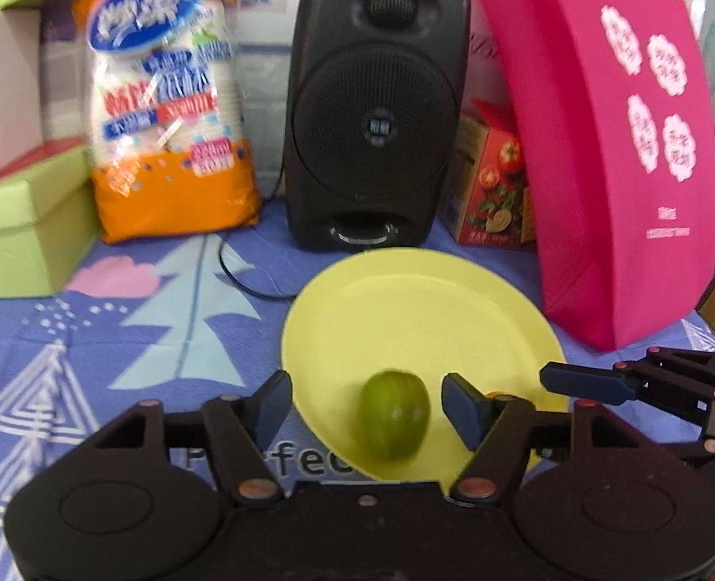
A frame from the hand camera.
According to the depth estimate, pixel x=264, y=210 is 342 mm from the camera.
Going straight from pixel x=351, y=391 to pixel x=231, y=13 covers 313 mm.
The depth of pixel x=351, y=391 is 206 mm.
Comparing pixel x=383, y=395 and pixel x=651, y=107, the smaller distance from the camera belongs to pixel x=383, y=395.
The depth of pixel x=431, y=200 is 288 mm.
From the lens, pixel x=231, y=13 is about 239 mm away.
